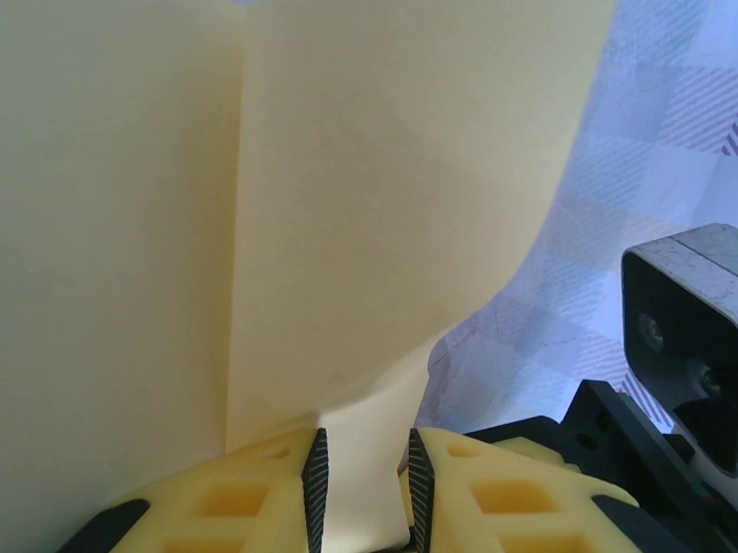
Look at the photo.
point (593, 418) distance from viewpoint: 5.7 in
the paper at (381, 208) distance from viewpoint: 3.2 in
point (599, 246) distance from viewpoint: 8.8 in
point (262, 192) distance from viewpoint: 2.6 in
